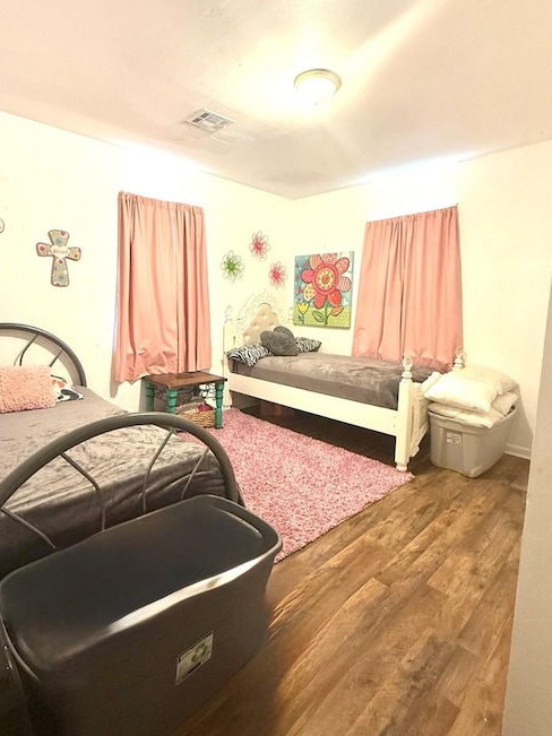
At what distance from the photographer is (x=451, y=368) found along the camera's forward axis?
3.13m

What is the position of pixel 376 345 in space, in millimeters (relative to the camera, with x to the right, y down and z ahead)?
(980, -231, 3634)

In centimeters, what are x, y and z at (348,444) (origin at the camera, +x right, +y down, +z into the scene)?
(59, 61, 303)

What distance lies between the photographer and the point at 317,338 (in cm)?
425

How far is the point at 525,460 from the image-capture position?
2803 millimetres

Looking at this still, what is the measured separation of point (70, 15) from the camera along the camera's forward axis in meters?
1.51

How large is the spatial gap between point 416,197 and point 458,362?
152 cm

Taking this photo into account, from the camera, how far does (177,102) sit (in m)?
2.17

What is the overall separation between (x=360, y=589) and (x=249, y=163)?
125 inches

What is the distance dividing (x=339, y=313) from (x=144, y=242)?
6.73ft

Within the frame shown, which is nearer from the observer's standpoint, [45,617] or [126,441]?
[45,617]

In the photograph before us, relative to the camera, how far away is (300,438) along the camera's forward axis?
313cm

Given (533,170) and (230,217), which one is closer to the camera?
(533,170)

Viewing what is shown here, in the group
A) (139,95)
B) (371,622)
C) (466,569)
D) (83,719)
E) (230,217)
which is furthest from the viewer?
(230,217)

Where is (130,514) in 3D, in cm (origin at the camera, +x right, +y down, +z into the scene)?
(-53, 53, 138)

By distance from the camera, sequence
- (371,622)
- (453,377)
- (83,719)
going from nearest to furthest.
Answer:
(83,719), (371,622), (453,377)

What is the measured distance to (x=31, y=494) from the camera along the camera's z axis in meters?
1.22

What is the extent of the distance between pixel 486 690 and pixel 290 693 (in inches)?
23.7

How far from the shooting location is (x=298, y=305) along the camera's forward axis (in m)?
4.37

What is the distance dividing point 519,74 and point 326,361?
7.35 feet

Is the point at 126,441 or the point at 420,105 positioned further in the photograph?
the point at 420,105

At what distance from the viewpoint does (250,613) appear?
115 cm

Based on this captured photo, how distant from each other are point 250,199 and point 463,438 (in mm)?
3029
